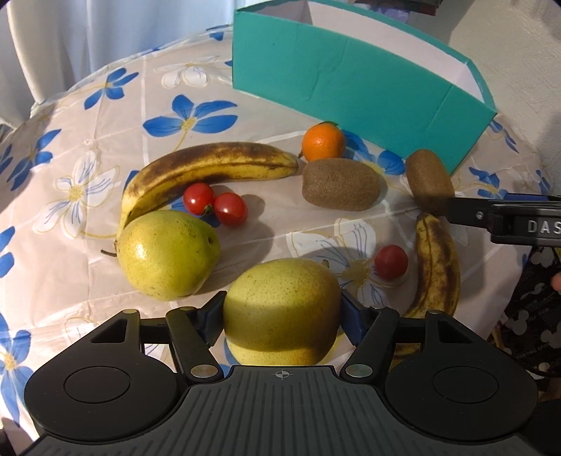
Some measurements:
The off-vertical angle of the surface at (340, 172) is 79 degrees.
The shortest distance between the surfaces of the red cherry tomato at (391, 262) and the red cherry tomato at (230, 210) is 104 millimetres.
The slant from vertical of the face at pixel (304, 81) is 1 degree.
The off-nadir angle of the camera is 29 degrees.
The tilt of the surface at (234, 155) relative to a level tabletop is 13 degrees.
